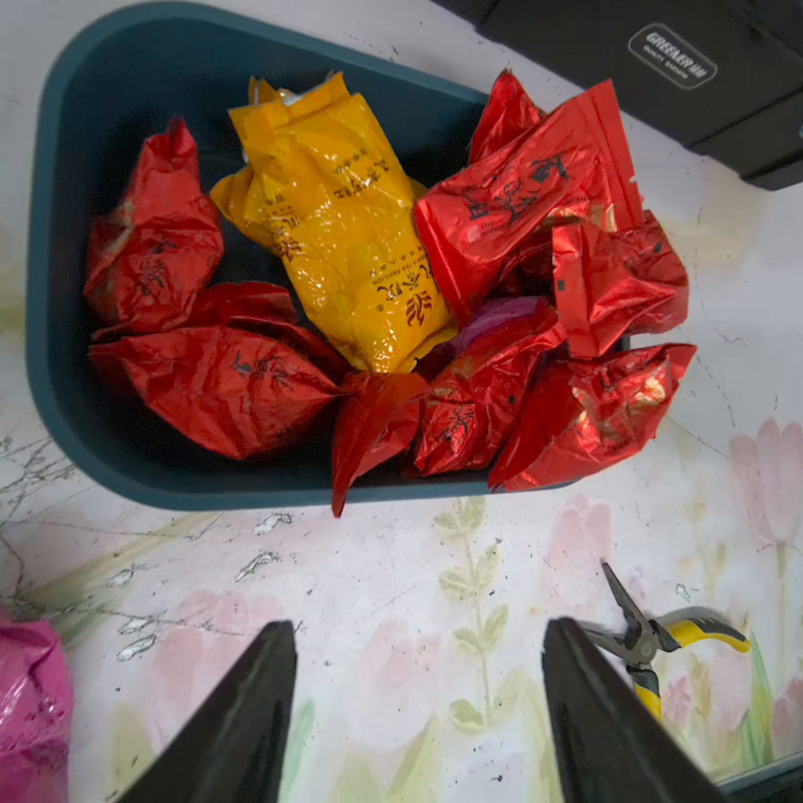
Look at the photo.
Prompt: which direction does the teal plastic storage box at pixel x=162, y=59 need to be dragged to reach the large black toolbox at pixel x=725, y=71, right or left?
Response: right

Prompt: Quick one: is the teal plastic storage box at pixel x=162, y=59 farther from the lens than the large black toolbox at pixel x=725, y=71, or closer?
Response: closer

